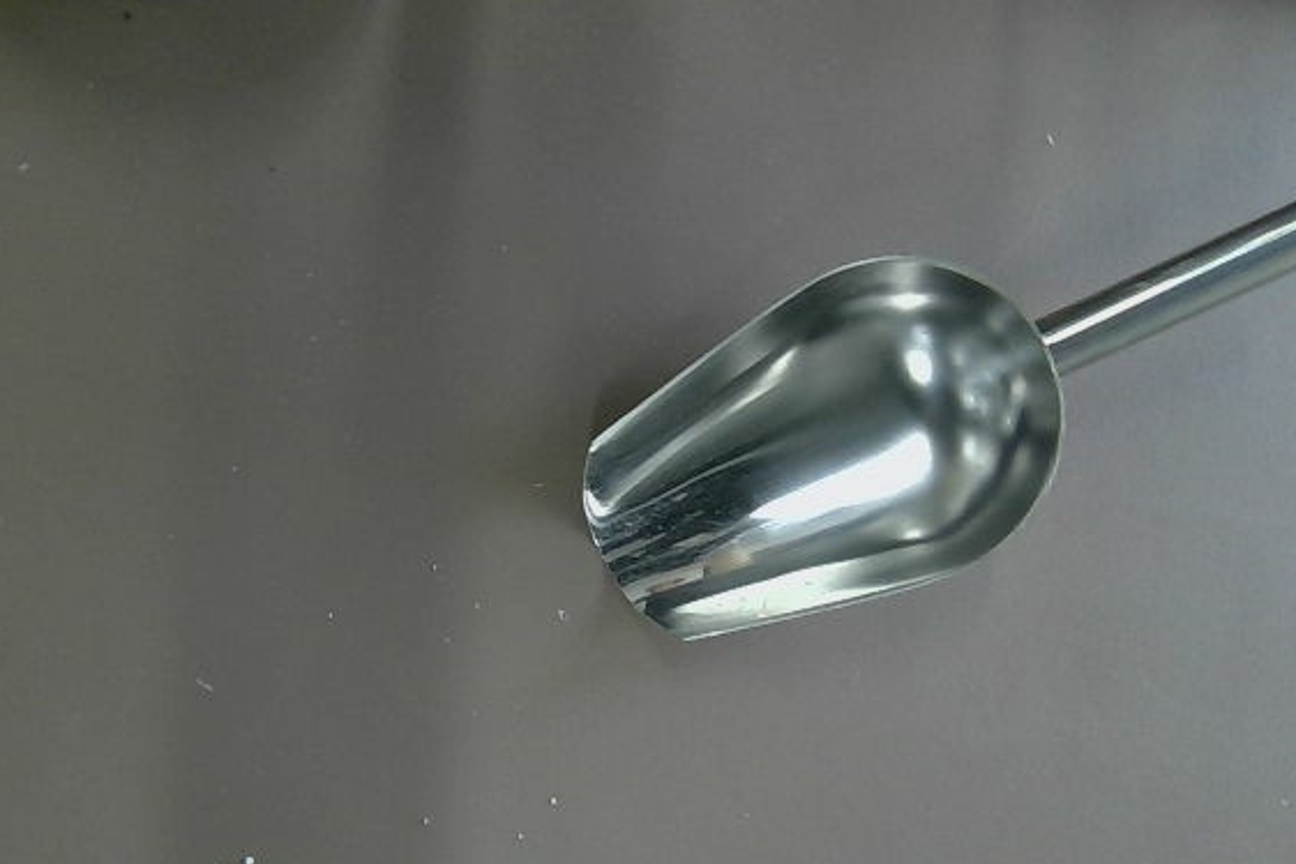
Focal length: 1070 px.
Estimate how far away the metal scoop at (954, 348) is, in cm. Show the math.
Physical size: about 8.1 cm
Edge pixels: (893, 256), (1045, 484)
Size in pixels = sqrt((1045 - 893)^2 + (484 - 256)^2) = 274 px
Depth = focal length * physical size / size in pixels = 1070 * 8.1 / 274 = 31.6 cm
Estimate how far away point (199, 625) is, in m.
0.35
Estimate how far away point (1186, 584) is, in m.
0.36
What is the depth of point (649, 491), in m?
0.34
